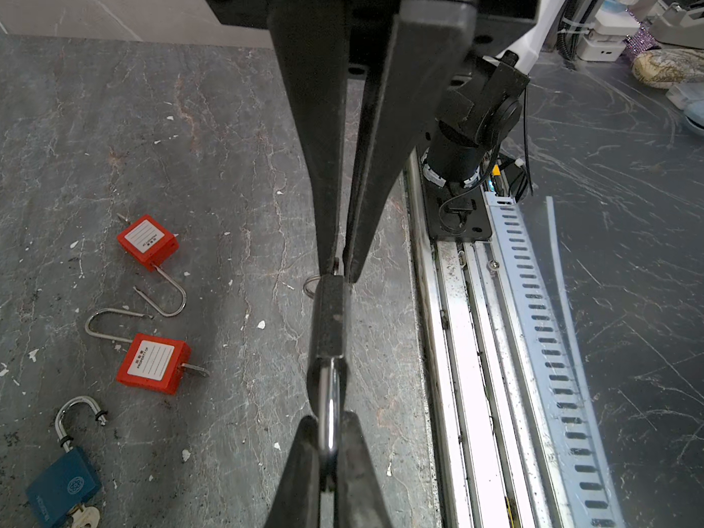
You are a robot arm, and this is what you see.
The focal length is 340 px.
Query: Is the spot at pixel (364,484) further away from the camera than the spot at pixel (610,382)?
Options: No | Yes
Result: No
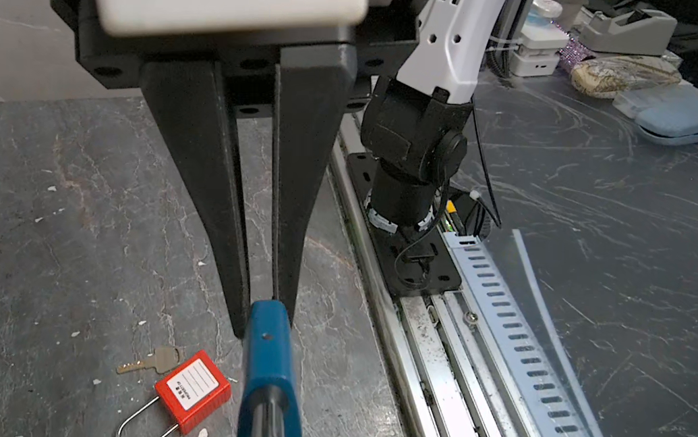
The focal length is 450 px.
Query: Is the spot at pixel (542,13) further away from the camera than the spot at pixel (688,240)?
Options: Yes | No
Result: Yes
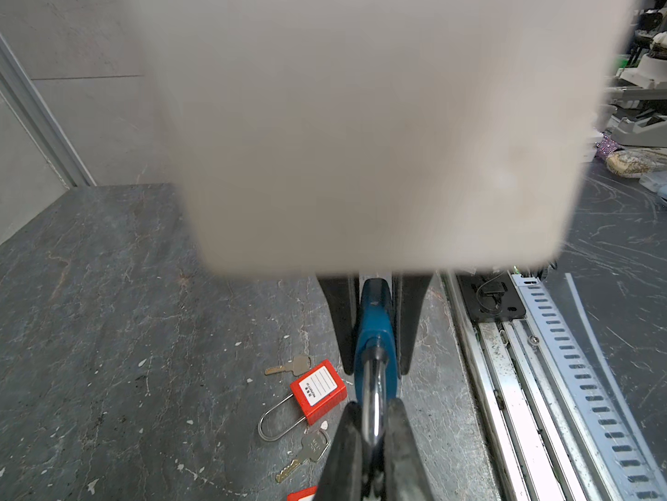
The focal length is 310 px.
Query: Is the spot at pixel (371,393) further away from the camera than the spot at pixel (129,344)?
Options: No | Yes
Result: No
